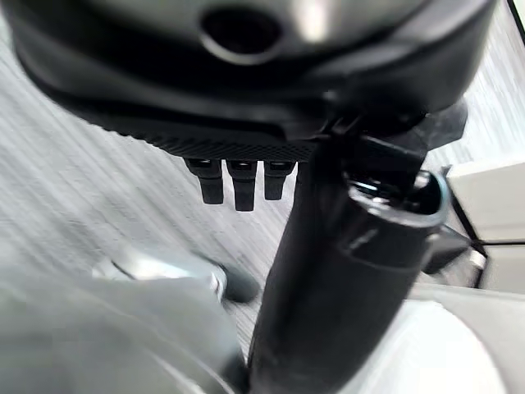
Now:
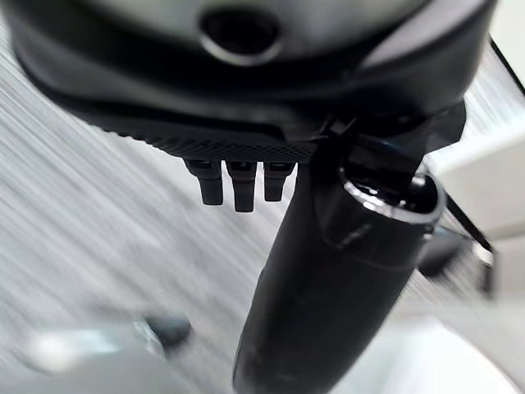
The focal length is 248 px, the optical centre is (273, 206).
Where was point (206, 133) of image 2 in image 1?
on the gripper
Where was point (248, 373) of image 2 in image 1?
on the gripper
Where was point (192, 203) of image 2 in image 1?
hidden
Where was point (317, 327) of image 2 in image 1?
on the gripper
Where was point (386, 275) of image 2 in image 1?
on the gripper
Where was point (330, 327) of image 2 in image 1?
on the gripper
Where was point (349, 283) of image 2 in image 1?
on the gripper
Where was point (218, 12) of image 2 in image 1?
on the gripper
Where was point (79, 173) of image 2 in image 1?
hidden
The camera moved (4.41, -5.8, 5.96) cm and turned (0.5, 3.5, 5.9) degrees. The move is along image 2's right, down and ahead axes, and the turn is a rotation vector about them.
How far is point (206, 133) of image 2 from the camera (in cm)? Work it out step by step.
In image 1: it moves with the camera, so can't triangulate
Depth ≈ 6.1 cm
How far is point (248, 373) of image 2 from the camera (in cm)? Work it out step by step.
In image 1: it moves with the camera, so can't triangulate
Depth ≈ 9.3 cm
